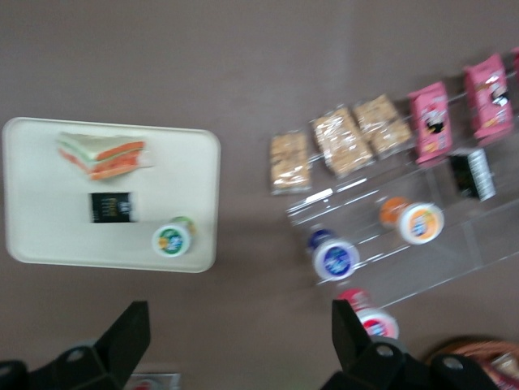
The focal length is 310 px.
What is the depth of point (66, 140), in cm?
51.3
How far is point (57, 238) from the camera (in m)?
0.583
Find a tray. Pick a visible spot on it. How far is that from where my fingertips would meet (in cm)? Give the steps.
Where the fingertips would meet: at (243, 303), depth ≈ 15.5 cm
Tray: at (33, 235), depth ≈ 58.2 cm
Ahead = object depth − fingertip depth = 58.2 − 15.5 = 42.7 cm
Right of the fingertips ≈ -42.2 cm
Down from the fingertips ≈ 2.1 cm
Straight-line distance = √(ahead² + right² + down²) = √(42.7² + (-42.2)² + 2.1²) = 60.1 cm
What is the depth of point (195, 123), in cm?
56.5
